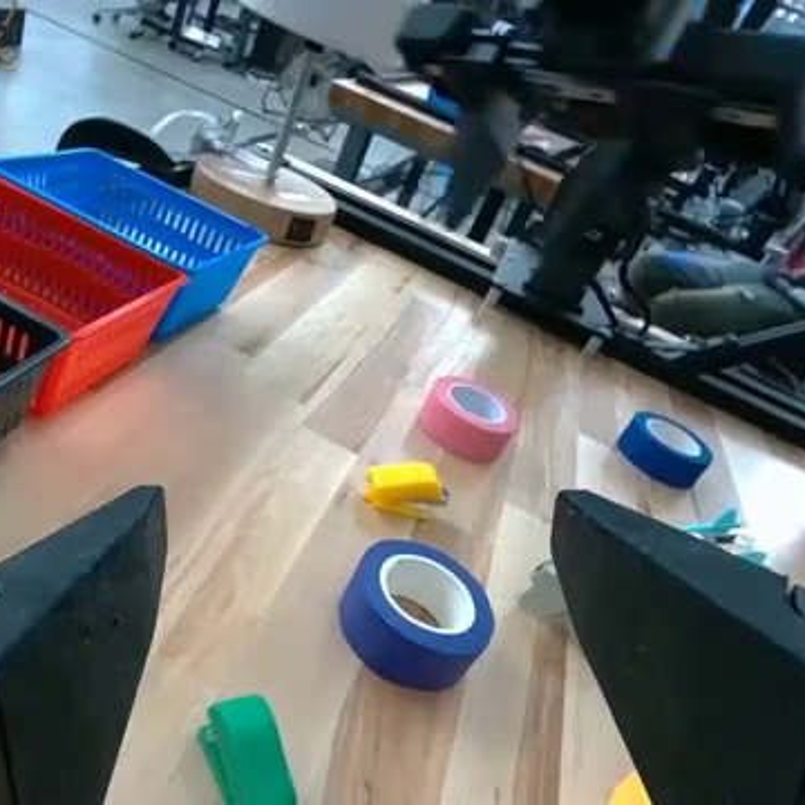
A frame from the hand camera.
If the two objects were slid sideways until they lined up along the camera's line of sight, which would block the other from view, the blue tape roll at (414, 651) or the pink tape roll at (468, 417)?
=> the blue tape roll
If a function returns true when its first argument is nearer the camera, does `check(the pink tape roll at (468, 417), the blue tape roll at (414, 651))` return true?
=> no
